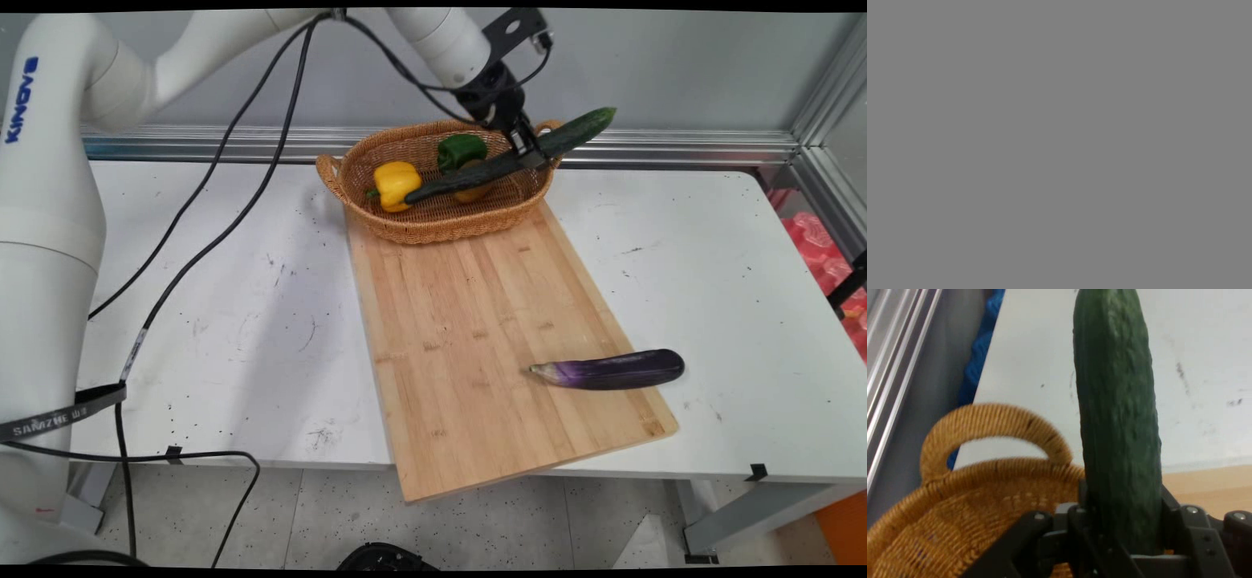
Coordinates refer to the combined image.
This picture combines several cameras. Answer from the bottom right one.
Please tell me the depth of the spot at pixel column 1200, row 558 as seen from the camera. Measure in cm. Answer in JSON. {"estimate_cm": 9.9}
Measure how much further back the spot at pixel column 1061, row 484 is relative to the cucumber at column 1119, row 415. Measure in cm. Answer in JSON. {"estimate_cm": 14.7}
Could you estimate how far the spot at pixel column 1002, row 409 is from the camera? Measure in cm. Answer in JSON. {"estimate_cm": 23.6}
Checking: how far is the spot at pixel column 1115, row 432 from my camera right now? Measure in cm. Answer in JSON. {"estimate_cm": 13.0}
